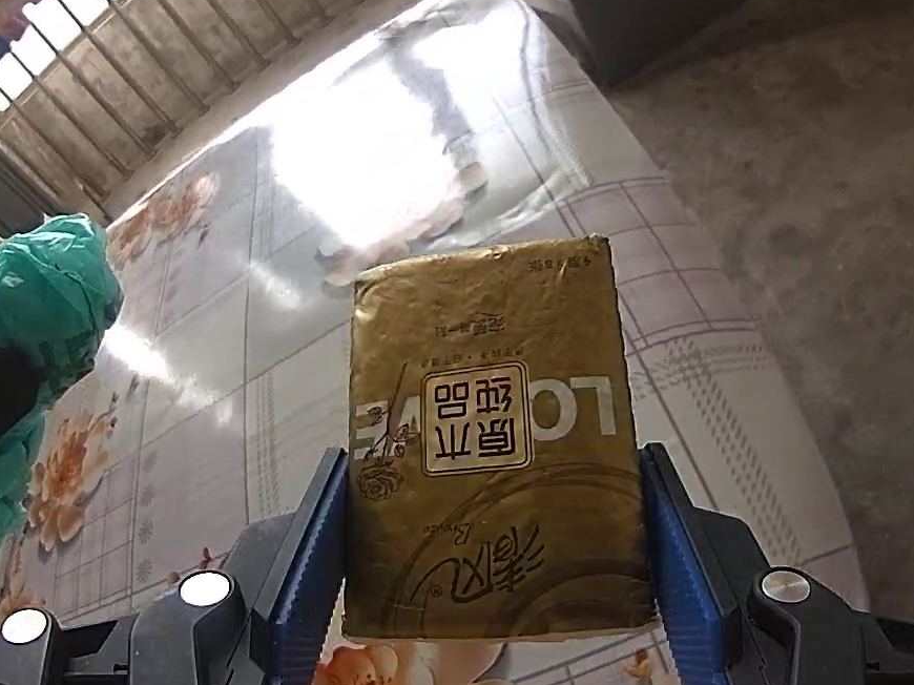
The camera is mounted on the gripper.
camera-to-flat gold tissue packet distance: 111 mm
the flat gold tissue packet width, estimated: 51 mm
